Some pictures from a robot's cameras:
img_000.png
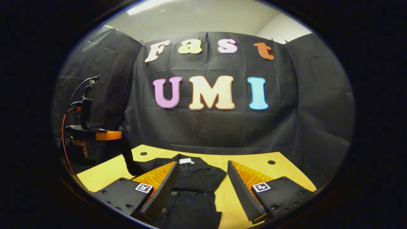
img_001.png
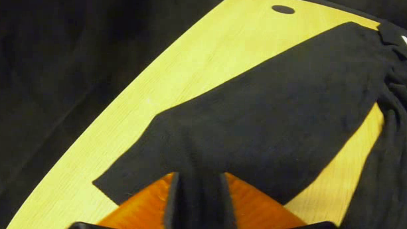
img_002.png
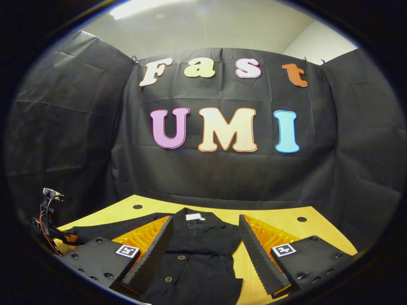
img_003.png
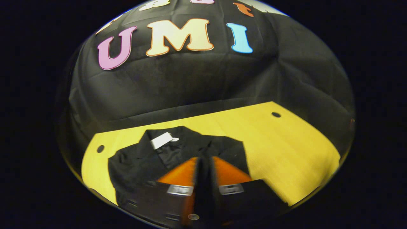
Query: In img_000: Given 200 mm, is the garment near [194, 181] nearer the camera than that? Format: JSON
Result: {"result": false}
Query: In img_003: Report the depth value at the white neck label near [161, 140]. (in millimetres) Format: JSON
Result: {"result_mm": 296}
